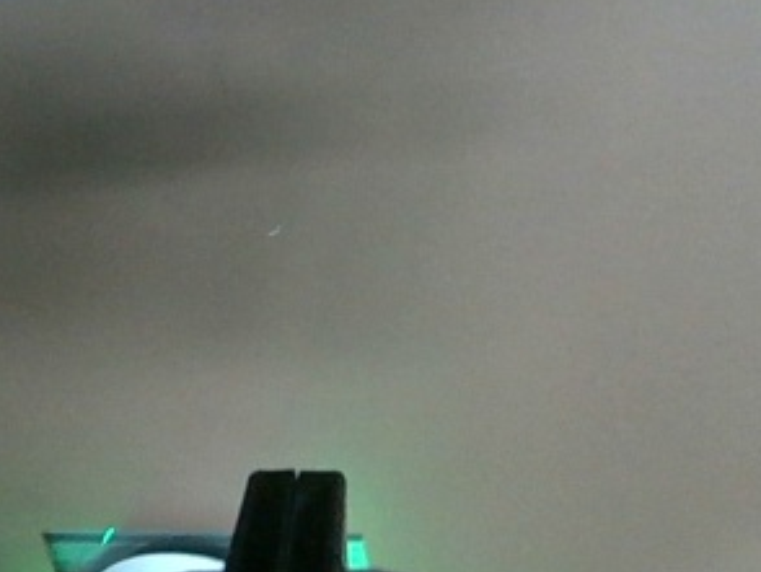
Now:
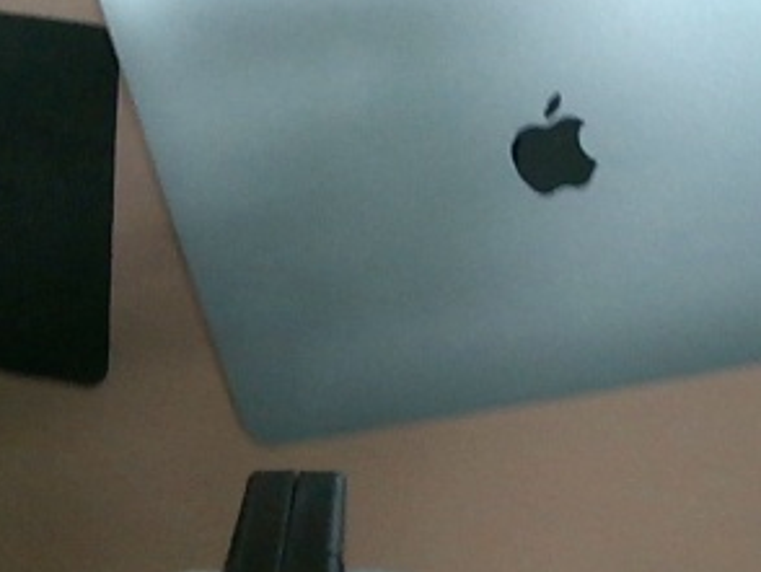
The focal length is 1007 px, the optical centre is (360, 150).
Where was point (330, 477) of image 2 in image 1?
on the gripper
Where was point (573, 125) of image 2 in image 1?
out of view
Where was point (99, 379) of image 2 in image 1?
out of view
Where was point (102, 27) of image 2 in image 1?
out of view
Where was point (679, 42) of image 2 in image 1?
out of view
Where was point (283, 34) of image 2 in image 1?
out of view
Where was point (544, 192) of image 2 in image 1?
out of view
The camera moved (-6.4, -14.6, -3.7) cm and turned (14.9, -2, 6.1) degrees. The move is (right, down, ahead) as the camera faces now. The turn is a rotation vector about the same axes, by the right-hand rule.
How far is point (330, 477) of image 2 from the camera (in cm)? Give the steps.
Match in image 1: it moves with the camera, so can't triangulate
Depth by eye ≈ 15.8 cm
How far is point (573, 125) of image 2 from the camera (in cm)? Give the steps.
Match in image 1: out of view, so can't triangulate
Depth by eye ≈ 37.6 cm
